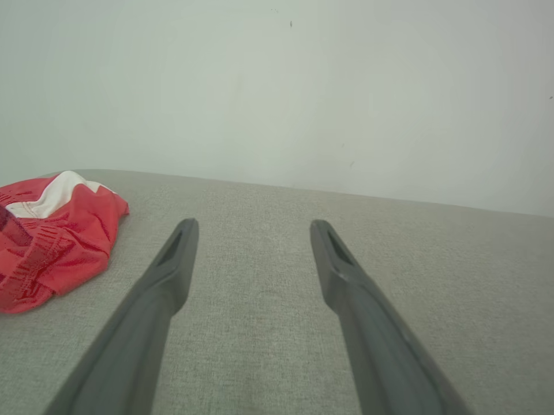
Along the camera's viewing axis, the surface at (390, 332) is 6.7 cm out.
Along the camera's viewing axis, the surface at (389, 353) is 6.3 cm out.
Along the camera's viewing axis, the surface at (167, 135) is 57.4 cm out.
